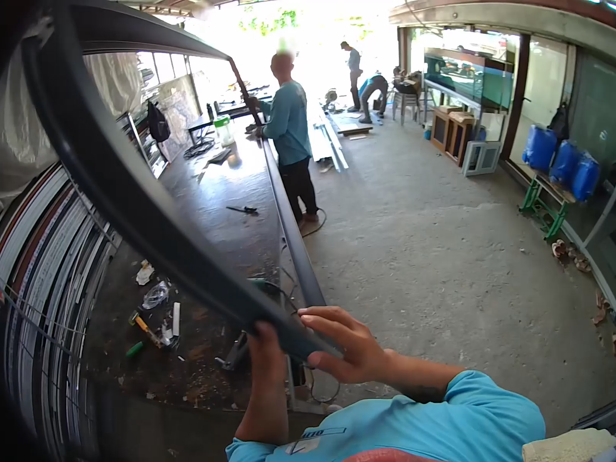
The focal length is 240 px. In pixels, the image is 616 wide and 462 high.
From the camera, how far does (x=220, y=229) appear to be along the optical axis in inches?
46.08

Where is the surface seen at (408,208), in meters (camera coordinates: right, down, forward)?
(0.958, -0.210, 2.117)

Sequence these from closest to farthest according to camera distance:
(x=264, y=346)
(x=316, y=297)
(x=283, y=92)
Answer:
(x=264, y=346) → (x=316, y=297) → (x=283, y=92)

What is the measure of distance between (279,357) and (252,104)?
1.75 m

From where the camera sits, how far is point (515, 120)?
193.4 centimetres

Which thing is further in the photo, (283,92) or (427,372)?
(283,92)

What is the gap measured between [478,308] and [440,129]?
2445 millimetres

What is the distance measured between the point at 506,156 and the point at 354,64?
3251mm

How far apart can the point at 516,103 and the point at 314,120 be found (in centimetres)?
333.2

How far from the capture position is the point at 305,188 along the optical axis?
195.2cm

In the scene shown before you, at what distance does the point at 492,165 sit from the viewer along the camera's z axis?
2.20 metres

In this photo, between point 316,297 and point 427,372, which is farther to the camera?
point 316,297

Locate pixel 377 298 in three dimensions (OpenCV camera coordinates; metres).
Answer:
(0.472, 0.468, 1.534)

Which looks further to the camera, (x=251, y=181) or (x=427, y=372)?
(x=251, y=181)

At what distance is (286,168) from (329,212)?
723mm

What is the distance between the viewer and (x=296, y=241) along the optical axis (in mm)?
782

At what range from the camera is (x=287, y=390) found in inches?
23.01

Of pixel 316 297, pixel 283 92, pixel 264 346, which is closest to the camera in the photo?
pixel 264 346

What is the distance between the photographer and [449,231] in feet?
6.05

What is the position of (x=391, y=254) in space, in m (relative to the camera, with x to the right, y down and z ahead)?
(0.660, 0.193, 1.805)

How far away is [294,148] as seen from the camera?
5.063 feet

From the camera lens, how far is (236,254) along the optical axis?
100.6 centimetres

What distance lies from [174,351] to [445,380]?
850 mm
